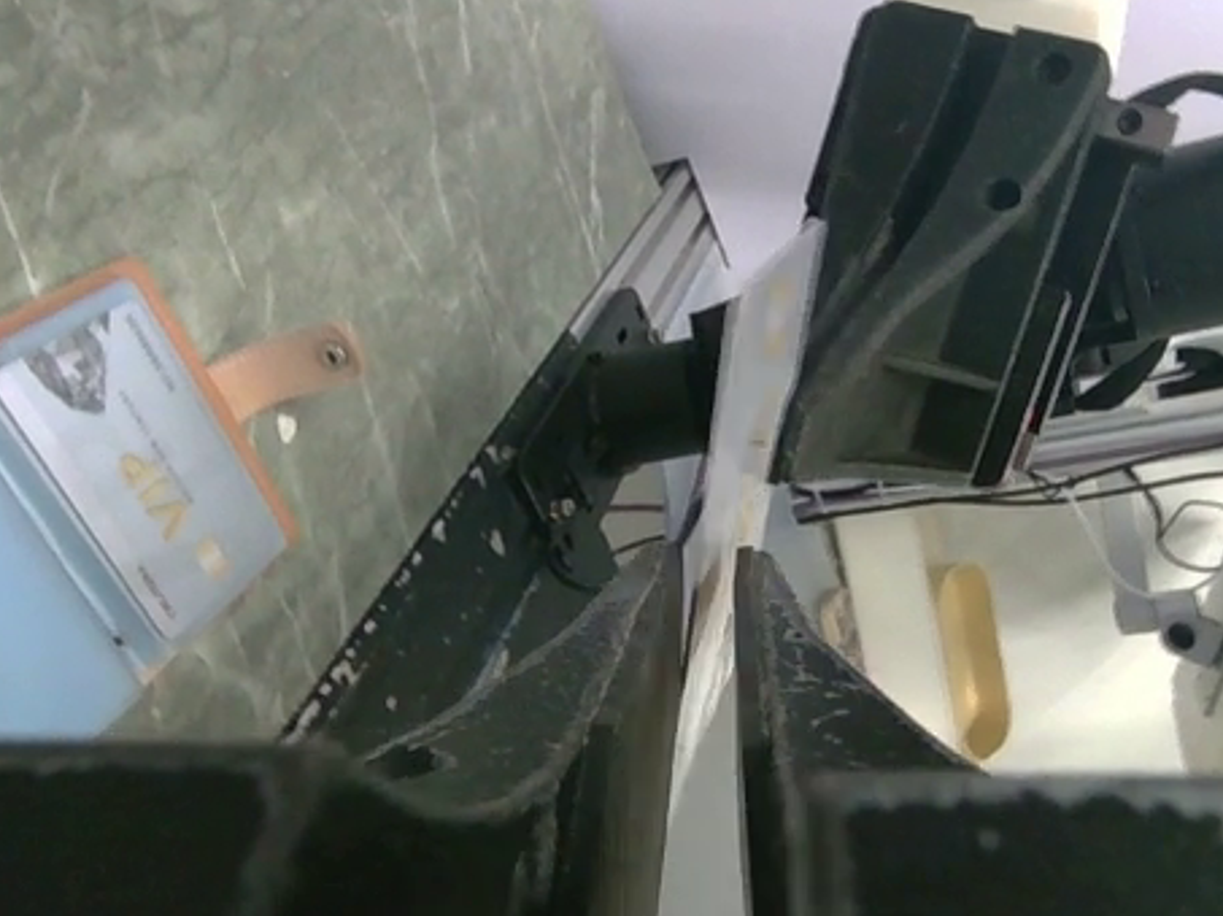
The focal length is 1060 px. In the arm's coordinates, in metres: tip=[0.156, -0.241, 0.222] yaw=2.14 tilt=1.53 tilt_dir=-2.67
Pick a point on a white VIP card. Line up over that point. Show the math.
White VIP card: pixel (109, 403)
Going straight down, the gripper lands: left of the picture
Offset right in the picture: about 0.028 m
Offset up in the picture: about 0.101 m
Picture right, in the arm's axes = (cos(yaw), sin(yaw)) = (cos(2.14), sin(2.14)) = (-0.539, 0.842)
Picture up, in the arm's axes = (-sin(yaw), cos(yaw)) = (-0.842, -0.539)
Move = offset right * picture right + offset up * picture up = 0.028 * (-0.539, 0.842) + 0.101 * (-0.842, -0.539) = (-0.100, -0.031) m
Goal = tip + move = (0.156, -0.241) + (-0.100, -0.031) = (0.056, -0.272) m
Distance to move = sqrt((-0.100)^2 + (-0.031)^2) = 0.105 m
Lined up before the move (within 0.02 m)? 0.105 >= 0.02, so no
